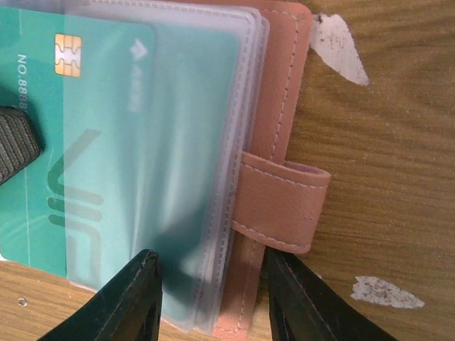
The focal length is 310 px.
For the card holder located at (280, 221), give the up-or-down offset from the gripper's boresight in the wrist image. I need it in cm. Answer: Approximately 2.2 centimetres up.
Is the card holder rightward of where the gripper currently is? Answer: yes
